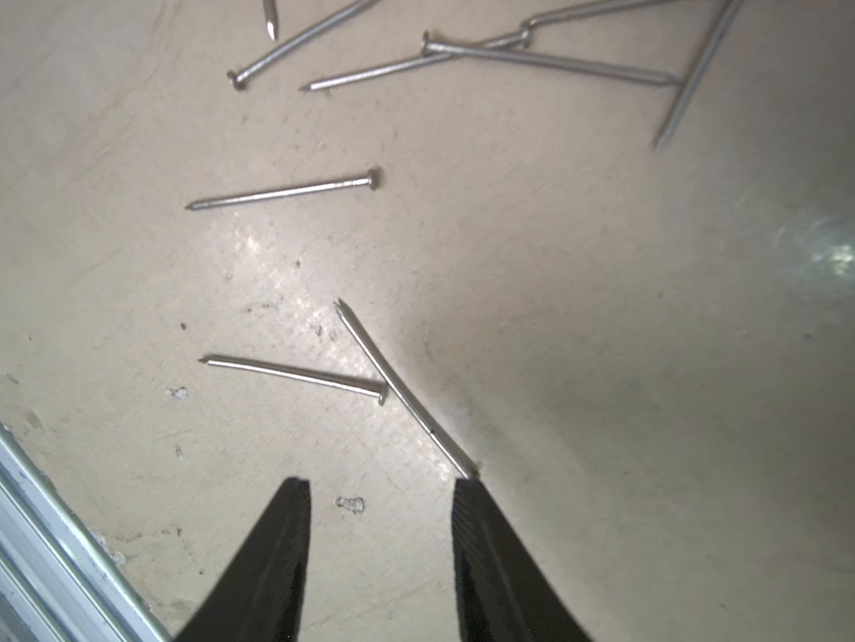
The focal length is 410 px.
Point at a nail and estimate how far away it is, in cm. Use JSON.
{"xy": [520, 57], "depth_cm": 12.5}
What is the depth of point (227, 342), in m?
0.160
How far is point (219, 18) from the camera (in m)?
0.147
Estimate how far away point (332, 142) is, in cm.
14.3
